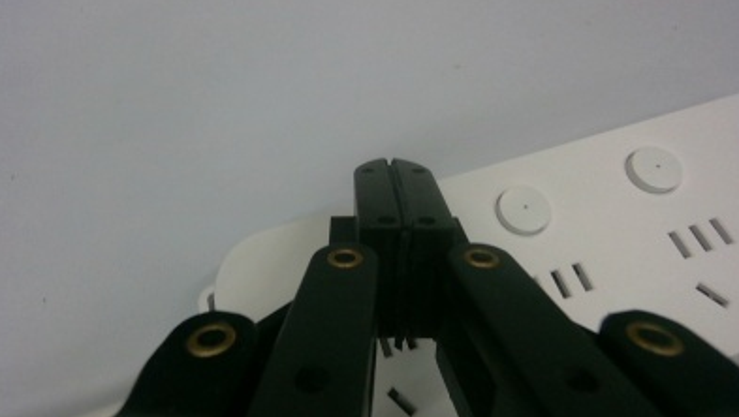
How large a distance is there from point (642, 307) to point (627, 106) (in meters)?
0.100

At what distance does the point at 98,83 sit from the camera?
18.3 cm

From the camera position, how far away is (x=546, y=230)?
0.117m

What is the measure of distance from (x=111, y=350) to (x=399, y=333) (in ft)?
0.338

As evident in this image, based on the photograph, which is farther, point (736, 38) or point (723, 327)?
point (736, 38)

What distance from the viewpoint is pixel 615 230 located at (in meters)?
0.116

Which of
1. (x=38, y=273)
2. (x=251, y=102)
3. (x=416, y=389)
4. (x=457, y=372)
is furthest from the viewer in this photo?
(x=251, y=102)

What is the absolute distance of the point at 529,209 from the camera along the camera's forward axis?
0.385 ft

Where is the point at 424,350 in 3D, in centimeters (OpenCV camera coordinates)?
(1.4, 3.5, 10.1)

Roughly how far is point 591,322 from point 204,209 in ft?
0.434

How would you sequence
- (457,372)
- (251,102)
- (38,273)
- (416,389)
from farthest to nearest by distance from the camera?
(251,102) → (38,273) → (416,389) → (457,372)

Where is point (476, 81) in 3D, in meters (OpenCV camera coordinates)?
(0.046, -0.055, 0.178)

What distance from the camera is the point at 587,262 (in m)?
0.112

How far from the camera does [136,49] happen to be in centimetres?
19.1

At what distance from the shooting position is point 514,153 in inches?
6.38

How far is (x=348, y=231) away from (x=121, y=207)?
0.110m

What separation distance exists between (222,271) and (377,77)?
11.1cm

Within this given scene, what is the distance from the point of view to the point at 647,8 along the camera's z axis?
7.69 inches

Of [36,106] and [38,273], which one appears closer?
[38,273]

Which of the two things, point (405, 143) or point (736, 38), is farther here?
point (736, 38)

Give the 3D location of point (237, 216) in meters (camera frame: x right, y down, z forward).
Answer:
(-0.049, 0.003, 0.151)

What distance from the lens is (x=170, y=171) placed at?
0.160 meters

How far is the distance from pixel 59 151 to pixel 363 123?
127mm
